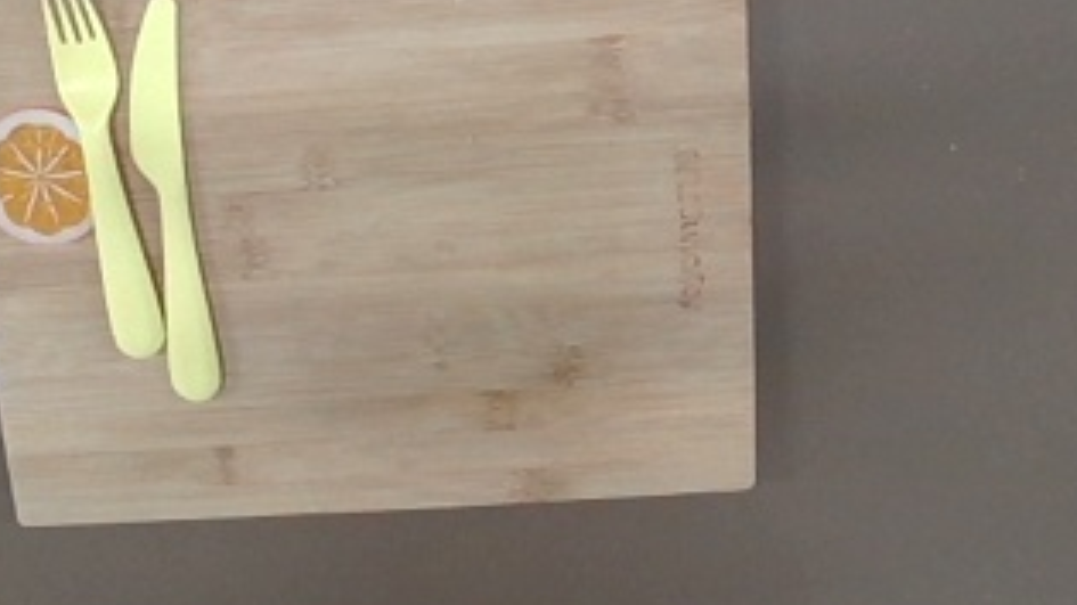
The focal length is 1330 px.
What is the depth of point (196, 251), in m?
0.56
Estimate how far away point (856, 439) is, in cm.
58.8
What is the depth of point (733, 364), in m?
0.57
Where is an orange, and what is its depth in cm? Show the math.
Location: (29, 172)
Edges: (34, 111), (34, 240)
Apparent size = 240 - 111 = 129 px
True size ≈ 5.5 cm
Distance from the camera = focal length × true size / apparent size = 1330 × 5.5 / 129 = 56.7 cm
